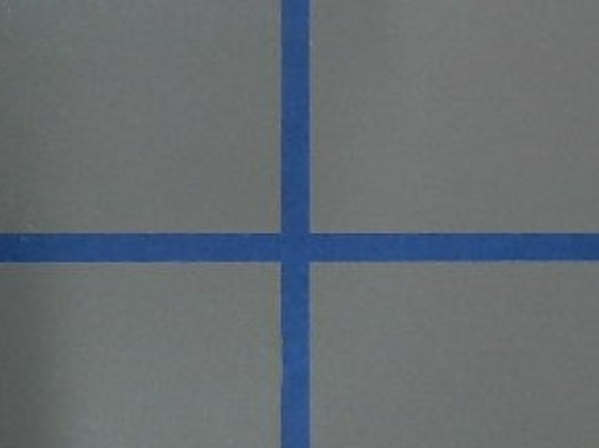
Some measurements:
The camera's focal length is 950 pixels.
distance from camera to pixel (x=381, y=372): 35.3 cm
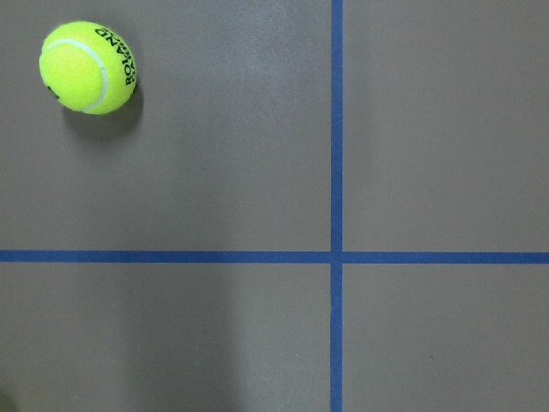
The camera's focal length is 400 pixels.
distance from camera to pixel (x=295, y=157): 34.5 cm
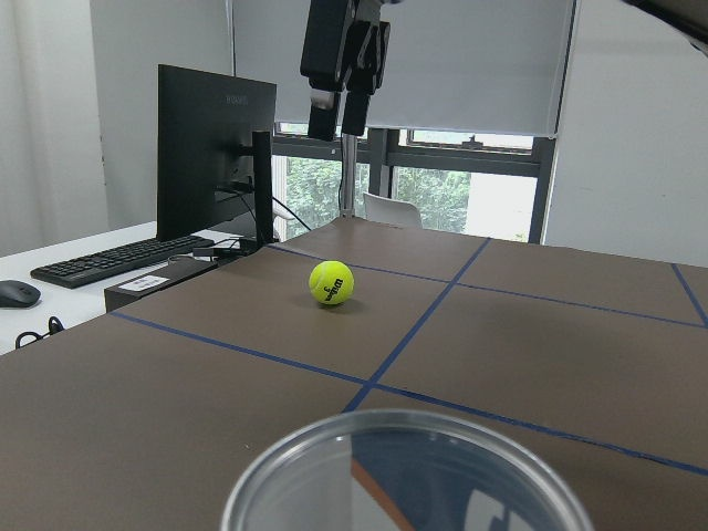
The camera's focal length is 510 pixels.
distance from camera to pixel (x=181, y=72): 91.9 cm
